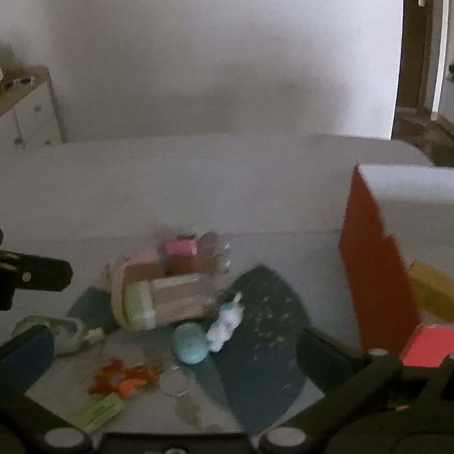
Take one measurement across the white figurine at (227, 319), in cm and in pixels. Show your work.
Real span: about 5.1 cm
Opposite edges: (208, 348), (240, 301)
Apparent span = sqrt((240 - 208)^2 + (348 - 301)^2) = 57 px
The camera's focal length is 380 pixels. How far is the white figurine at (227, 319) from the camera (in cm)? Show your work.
Depth = focal length * real span / apparent span = 380 * 5.1 / 57 = 34.0 cm
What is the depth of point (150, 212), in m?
0.511
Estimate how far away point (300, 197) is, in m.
0.505
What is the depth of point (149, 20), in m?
1.091
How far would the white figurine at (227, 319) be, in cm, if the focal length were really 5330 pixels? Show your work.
Depth = focal length * real span / apparent span = 5330 * 5.1 / 57 = 476.9 cm
